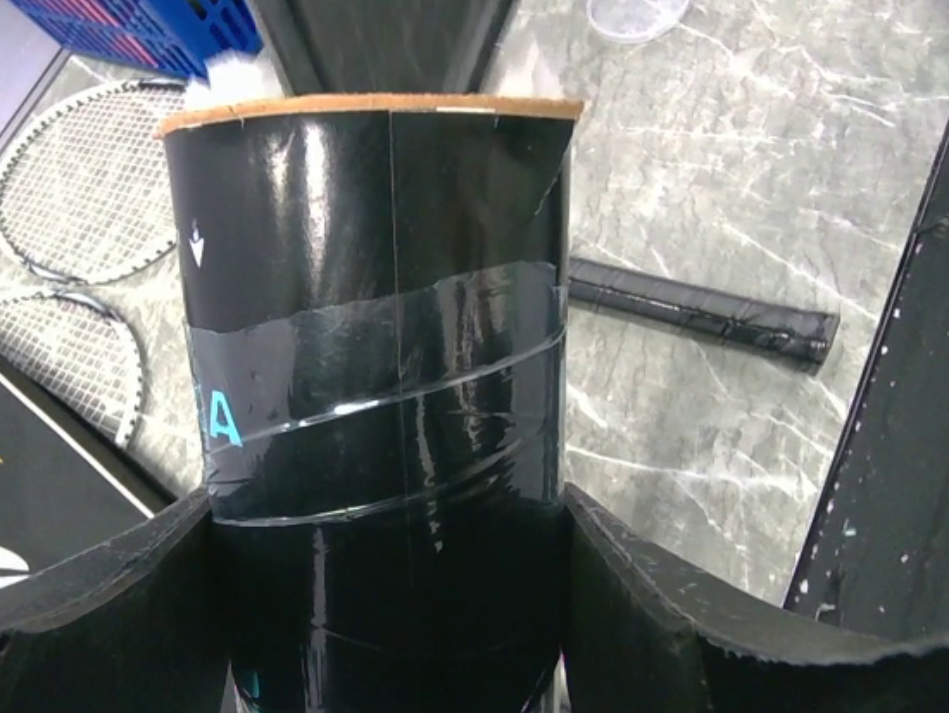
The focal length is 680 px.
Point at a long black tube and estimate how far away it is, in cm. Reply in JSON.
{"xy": [792, 332], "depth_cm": 31.6}
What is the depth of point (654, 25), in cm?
43.5
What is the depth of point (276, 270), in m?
0.090
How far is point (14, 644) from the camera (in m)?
0.061
